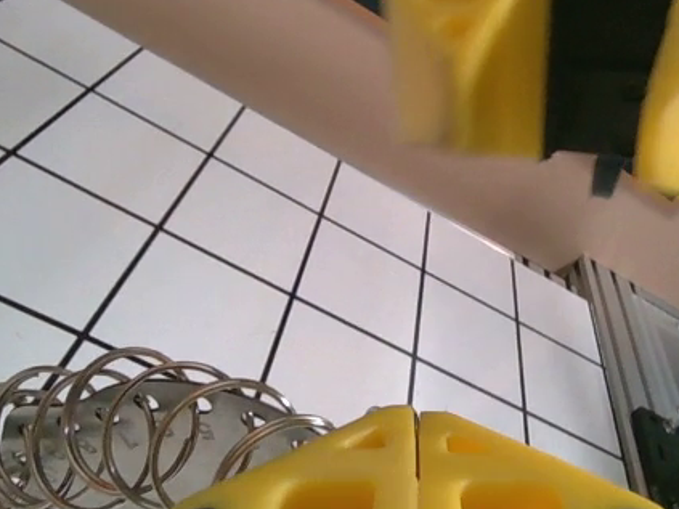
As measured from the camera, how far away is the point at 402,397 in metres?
0.43

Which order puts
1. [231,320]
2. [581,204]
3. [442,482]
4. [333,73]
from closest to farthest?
[442,482] < [231,320] < [333,73] < [581,204]

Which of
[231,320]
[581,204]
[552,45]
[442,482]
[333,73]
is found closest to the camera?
[442,482]

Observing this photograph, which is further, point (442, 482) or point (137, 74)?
point (137, 74)

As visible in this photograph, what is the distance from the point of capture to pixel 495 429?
0.46m

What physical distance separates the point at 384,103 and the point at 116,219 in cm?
32.1

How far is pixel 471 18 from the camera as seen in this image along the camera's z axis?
0.336 ft

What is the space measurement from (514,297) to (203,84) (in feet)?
1.13

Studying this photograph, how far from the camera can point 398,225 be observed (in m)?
0.57

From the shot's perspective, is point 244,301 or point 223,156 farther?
point 223,156

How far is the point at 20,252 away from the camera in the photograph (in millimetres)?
372

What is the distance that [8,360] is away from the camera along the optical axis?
329mm

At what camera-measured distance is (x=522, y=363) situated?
1.723 feet

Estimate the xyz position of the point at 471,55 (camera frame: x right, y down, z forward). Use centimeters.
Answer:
(2.0, -3.1, 9.6)

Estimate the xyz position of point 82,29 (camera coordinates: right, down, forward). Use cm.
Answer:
(-21.4, -18.8, 54.0)

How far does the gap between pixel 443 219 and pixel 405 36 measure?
20.47 inches

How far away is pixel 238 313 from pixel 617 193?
45.6 centimetres

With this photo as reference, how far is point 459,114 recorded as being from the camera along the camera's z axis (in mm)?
97

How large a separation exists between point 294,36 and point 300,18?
0.02 metres

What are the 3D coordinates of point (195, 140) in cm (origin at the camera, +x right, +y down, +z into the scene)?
(-11.4, -9.1, 51.5)

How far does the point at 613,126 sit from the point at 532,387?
1.276 ft

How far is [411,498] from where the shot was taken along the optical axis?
0.223 feet

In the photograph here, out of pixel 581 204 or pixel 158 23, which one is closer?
pixel 158 23
